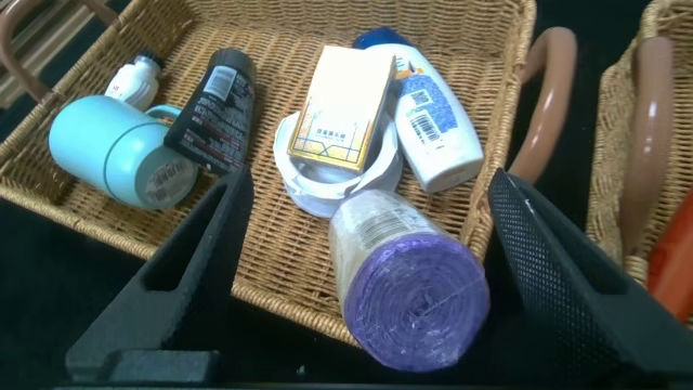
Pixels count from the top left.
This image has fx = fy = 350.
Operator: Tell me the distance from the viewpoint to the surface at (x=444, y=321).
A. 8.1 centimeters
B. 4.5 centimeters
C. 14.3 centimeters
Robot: C
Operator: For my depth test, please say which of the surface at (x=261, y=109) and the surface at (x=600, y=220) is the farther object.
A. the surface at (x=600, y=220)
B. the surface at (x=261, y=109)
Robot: B
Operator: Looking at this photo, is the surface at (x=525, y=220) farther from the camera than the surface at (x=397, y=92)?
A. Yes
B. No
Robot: B
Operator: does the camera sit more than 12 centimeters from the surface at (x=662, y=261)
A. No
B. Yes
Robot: B
